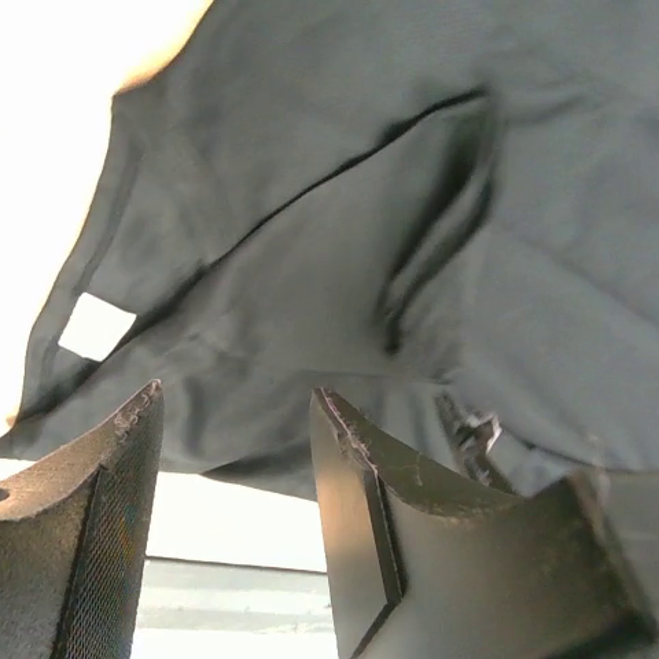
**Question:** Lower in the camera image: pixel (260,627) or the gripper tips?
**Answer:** Pixel (260,627).

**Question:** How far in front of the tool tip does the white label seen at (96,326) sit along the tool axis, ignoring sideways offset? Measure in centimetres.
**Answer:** 7.7 centimeters.

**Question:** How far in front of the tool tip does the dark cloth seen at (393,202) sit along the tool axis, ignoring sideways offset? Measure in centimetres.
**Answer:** 11.1 centimeters.

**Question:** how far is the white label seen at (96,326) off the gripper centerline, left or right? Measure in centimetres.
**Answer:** Left by 6.6 centimeters.

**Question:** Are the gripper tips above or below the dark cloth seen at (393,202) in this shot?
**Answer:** Below.

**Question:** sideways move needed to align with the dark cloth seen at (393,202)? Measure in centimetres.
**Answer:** Right by 6.5 centimeters.

